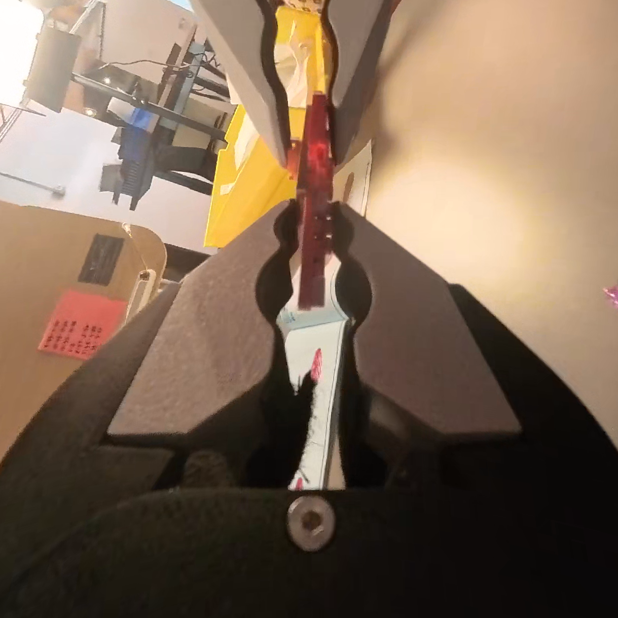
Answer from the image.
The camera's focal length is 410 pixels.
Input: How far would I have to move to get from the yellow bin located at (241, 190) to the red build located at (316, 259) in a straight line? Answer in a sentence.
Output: distance from the yellow bin located at (241, 190) to the red build located at (316, 259) is roughly 40.7 centimeters
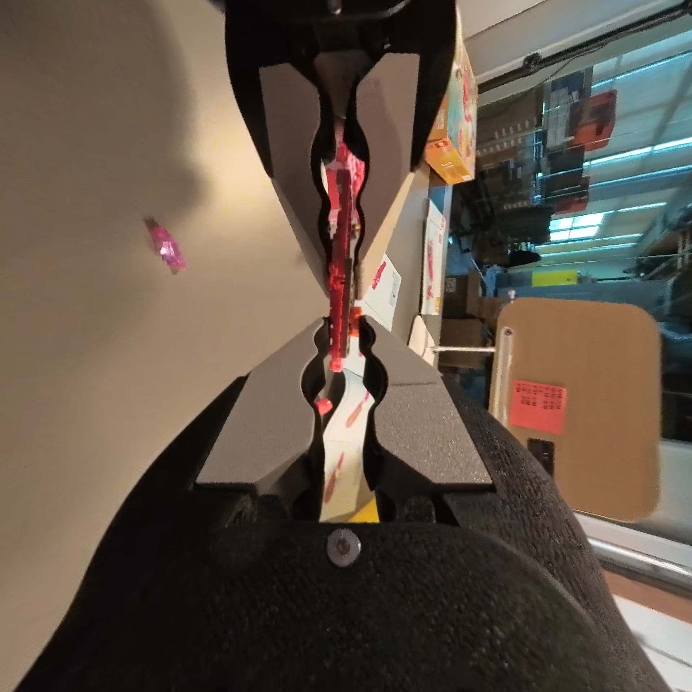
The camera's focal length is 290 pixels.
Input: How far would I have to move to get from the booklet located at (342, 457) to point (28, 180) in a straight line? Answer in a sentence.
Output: distance from the booklet located at (342, 457) to point (28, 180) is roughly 36.9 centimeters
